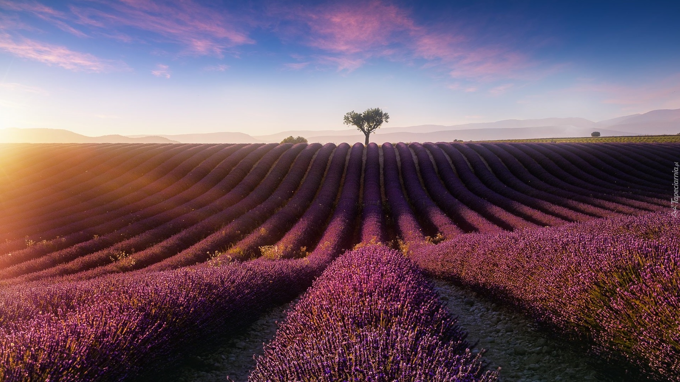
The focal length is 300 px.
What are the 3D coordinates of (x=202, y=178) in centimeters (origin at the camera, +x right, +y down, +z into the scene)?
(-851, -76, 1869)

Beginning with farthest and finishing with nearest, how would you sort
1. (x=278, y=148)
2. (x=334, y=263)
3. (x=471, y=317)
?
(x=278, y=148) > (x=334, y=263) > (x=471, y=317)

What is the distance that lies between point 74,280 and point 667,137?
2238 inches

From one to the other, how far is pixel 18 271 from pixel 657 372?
13229mm

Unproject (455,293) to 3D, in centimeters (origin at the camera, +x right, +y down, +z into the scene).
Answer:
(225, 199, 584)

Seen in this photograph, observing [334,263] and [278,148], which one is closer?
[334,263]

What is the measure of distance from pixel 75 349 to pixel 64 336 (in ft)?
0.80

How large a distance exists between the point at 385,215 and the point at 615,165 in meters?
18.8

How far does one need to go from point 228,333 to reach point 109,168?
66.8 ft

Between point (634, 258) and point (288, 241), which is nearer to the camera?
point (634, 258)

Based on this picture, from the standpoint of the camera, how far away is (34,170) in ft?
59.9

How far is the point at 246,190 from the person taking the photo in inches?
680

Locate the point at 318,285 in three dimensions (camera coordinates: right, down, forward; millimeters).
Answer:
(-334, 1452, 4617)

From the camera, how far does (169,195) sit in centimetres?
1617

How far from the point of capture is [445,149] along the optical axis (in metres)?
26.6

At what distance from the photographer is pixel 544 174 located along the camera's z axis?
19.8m

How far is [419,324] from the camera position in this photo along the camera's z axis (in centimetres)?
295

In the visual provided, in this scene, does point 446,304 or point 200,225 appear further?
point 200,225

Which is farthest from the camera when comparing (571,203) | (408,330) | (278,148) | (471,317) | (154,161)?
(278,148)

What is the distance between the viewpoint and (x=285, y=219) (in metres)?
13.4

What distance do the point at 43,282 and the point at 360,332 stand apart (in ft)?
25.2

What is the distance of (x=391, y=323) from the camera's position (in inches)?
116

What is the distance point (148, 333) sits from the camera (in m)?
3.14
